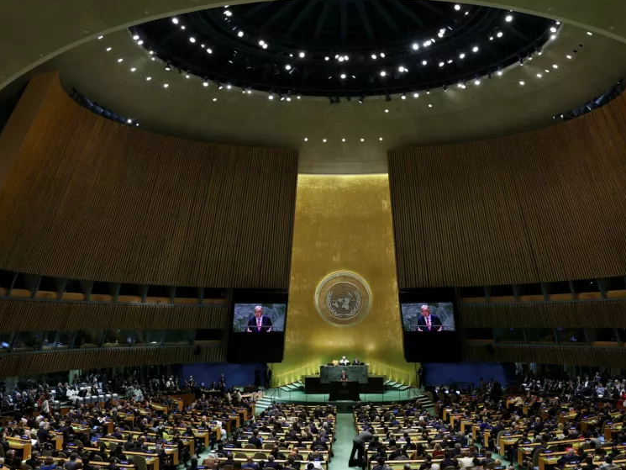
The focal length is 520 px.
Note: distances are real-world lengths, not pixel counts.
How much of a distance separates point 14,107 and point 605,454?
17885 millimetres

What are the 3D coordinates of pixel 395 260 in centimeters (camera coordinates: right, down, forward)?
(382, 117, 2400)

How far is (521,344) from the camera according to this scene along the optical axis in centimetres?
2070

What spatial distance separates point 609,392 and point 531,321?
3574 millimetres

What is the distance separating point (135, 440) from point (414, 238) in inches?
542

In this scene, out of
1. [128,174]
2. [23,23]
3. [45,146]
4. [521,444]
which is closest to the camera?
[23,23]

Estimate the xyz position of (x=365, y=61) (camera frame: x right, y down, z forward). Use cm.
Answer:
(195, -644, 1934)

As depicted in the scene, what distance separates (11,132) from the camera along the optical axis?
1468 centimetres

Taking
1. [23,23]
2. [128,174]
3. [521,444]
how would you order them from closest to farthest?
[23,23] → [521,444] → [128,174]

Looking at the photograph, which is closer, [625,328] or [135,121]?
[625,328]

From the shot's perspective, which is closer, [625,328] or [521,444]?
[521,444]

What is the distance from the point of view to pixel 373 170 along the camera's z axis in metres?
25.6

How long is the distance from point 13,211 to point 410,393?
16.6 metres

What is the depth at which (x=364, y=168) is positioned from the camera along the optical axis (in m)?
25.4

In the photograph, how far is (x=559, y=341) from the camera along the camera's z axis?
19833mm

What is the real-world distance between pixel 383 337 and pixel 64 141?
643 inches

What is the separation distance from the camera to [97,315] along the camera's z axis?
18984 millimetres

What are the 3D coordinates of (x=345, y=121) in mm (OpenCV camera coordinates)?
(1341, -4599, 21112)

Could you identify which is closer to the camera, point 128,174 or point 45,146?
point 45,146

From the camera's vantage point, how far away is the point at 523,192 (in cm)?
1956

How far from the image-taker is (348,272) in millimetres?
25852

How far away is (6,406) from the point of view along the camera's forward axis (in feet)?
55.2

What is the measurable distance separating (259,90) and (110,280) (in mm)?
8707
